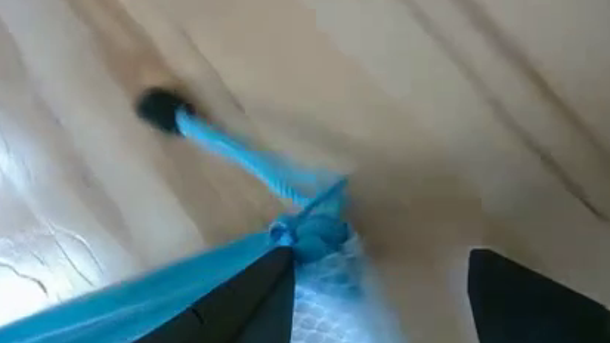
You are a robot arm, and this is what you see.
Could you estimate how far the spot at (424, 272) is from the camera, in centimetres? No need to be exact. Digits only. 12
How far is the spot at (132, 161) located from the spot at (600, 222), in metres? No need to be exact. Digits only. 0.14
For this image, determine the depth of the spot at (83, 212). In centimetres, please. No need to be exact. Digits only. 18
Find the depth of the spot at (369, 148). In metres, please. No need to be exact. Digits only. 0.12
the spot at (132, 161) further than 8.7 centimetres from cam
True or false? true
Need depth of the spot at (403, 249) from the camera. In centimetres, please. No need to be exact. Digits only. 12
